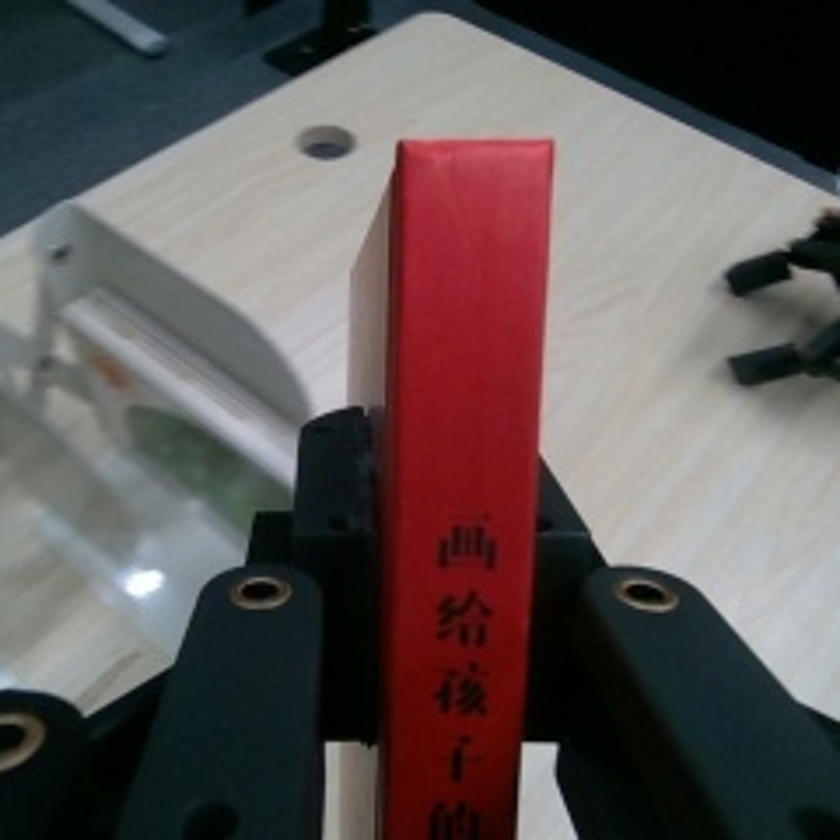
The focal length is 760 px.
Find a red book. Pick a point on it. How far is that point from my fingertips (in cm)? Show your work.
Where the fingertips would meet: pixel (404, 470), depth ≈ 11.4 cm
Red book: pixel (470, 183), depth ≈ 6.1 cm
Forward = object depth − fingertip depth = 6.1 − 11.4 = -5.3 cm
Right of the fingertips ≈ 0.1 cm
Down from the fingertips ≈ -2.7 cm
Distance = √(forward² + right² + down²) = √((-5.3)² + 0.1² + (-2.7)²) = 5.9 cm
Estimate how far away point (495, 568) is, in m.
0.07
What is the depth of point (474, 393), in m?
0.07
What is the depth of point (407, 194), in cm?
6.2
